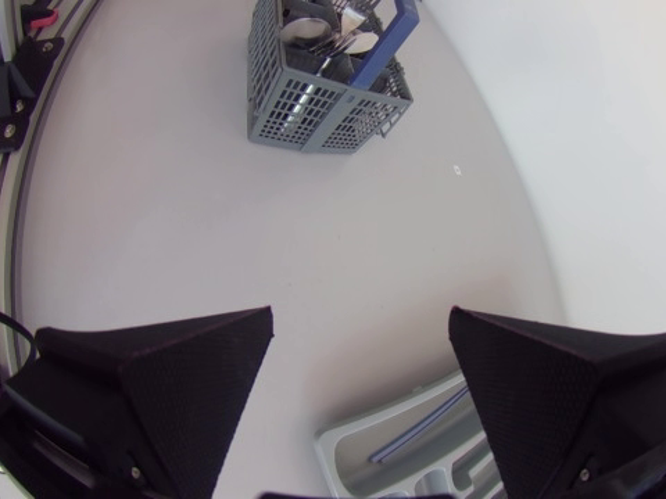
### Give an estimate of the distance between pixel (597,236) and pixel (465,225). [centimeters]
About 35.7 cm apart.

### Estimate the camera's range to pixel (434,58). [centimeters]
That's 64.6 cm.

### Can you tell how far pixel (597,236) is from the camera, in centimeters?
Roughly 50.5 cm from the viewpoint.

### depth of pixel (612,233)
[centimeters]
It's about 47.3 cm away.

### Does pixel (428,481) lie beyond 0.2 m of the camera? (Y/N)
Y

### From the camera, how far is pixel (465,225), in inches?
Approximately 18.6 in.

